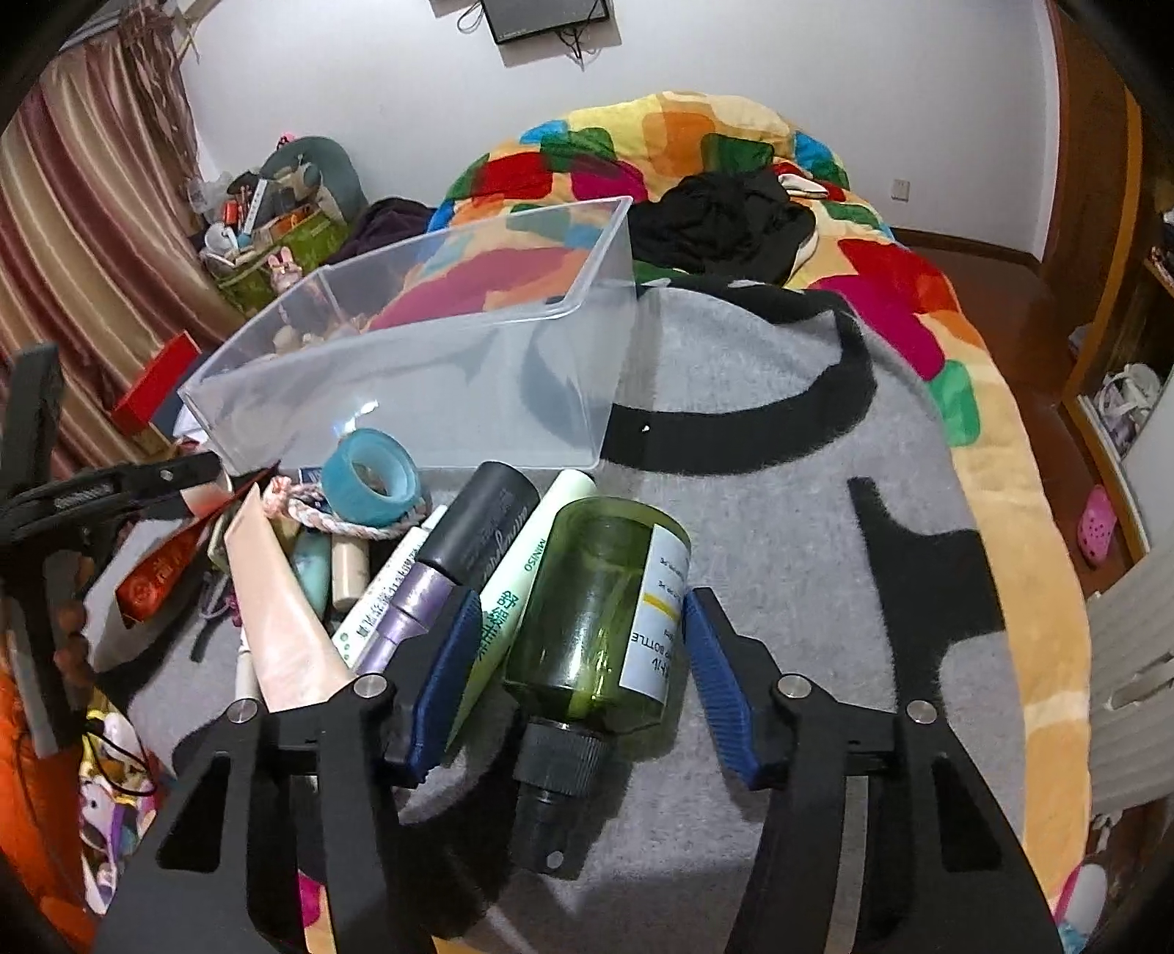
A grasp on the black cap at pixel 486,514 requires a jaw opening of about 2.4 centimeters.
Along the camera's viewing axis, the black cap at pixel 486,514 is 14.5 centimeters out.
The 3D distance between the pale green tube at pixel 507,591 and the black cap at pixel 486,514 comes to 2.7 centimeters.
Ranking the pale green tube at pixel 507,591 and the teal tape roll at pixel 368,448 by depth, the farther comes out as the teal tape roll.
